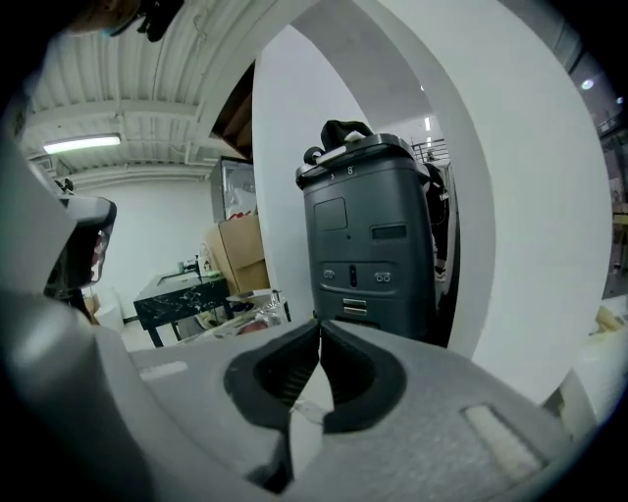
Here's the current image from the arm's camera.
Input: Point (381, 261) or point (216, 214), farther from camera?
A) point (381, 261) B) point (216, 214)
Output: B
Input: How far is point (252, 230) from me, looking through this camera?
A) 0.787 meters B) 0.380 meters
Output: A
Input: Is point (373, 244) farther from the camera than point (363, 126), or is it the other way around?
A) point (373, 244) B) point (363, 126)
Output: B
Input: Guess how far point (452, 291) is from the lens.
A) 2.162 meters B) 0.637 meters C) 1.173 meters
Output: B
Input: depth of point (278, 288)
A) 1.390 meters B) 0.784 meters
Output: B
